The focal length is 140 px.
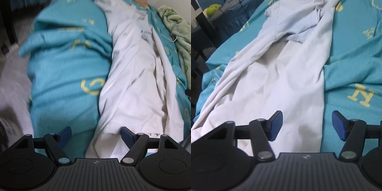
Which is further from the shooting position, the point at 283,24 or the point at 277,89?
the point at 283,24

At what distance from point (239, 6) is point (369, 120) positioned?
3.530 feet

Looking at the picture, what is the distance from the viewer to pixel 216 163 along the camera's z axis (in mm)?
51

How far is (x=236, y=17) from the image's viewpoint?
0.937 m

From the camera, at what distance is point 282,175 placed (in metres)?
0.048

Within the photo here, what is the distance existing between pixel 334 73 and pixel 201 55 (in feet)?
5.030

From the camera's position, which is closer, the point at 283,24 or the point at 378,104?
the point at 378,104

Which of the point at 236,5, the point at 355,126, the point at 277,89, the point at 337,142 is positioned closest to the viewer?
the point at 355,126

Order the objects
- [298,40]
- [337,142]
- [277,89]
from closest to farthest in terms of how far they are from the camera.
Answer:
[337,142]
[277,89]
[298,40]

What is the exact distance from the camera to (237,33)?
55.0cm

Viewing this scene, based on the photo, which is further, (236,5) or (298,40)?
(236,5)

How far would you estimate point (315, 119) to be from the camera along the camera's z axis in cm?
21.5

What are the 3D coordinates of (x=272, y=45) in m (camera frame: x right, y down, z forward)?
(-0.041, -0.133, 0.368)

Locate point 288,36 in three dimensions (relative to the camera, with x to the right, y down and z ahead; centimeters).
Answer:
(0.1, -15.7, 36.2)

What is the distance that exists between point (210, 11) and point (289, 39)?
108.0cm

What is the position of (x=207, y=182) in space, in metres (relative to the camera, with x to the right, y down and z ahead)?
(-0.031, 0.033, 0.040)

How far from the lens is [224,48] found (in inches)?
20.11

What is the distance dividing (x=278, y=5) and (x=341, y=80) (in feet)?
1.447

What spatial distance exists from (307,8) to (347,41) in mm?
206

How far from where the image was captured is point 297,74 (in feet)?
0.802

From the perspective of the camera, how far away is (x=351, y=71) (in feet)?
0.730

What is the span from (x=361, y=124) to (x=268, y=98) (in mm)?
174

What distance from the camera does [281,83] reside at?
241 mm
